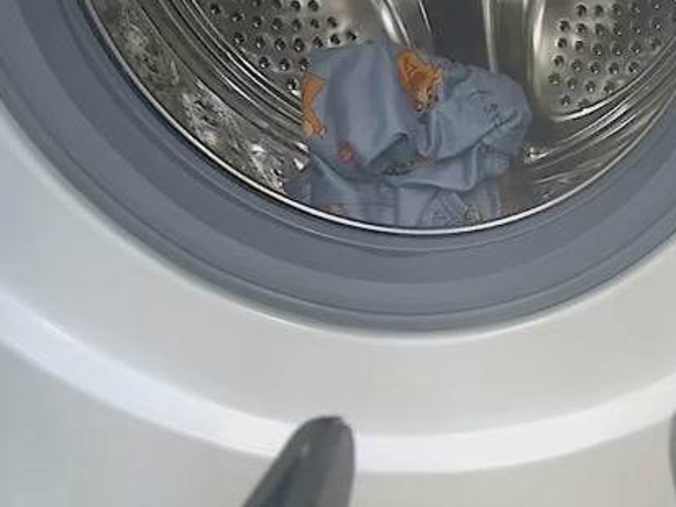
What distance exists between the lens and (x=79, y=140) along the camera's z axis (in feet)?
1.149

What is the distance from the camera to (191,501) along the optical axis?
43.5cm

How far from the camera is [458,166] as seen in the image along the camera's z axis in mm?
484

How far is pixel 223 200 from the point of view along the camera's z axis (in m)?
0.393

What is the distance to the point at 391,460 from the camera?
0.408 m

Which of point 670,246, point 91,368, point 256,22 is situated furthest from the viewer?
point 256,22

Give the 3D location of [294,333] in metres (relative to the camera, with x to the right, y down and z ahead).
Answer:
(-0.019, 0.038, 0.390)

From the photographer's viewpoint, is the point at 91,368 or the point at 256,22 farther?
the point at 256,22

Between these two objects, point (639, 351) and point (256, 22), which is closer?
point (639, 351)

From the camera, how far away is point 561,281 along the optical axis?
13.83 inches

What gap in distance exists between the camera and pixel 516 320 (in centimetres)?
37.0

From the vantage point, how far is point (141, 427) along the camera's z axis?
16.07 inches

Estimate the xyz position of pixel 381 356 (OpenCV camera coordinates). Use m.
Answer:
(0.021, 0.050, 0.391)

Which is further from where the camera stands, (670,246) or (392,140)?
(392,140)

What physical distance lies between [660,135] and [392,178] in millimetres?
192

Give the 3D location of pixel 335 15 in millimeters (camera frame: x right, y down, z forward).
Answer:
(0, -176, 622)

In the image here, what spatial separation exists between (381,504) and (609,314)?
0.519ft

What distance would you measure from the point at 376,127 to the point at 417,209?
5.6 cm

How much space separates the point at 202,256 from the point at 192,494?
0.443 feet

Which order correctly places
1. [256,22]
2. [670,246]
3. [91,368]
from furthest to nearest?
1. [256,22]
2. [91,368]
3. [670,246]

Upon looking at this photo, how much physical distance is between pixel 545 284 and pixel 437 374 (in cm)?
7.4

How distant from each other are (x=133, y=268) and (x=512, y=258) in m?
0.166

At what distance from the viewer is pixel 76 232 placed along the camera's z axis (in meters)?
0.372
